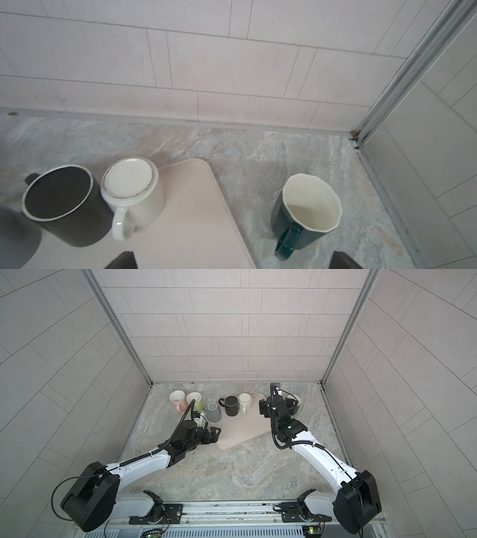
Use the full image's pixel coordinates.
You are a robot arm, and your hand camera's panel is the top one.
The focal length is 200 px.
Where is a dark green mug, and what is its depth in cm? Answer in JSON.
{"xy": [308, 204], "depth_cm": 30.3}
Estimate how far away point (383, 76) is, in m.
0.467
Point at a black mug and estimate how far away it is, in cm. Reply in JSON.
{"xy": [65, 204], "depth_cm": 26.0}
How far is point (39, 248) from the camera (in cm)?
31.0
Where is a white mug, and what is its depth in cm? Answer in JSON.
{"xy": [134, 195], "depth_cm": 29.2}
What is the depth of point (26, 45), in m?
0.402
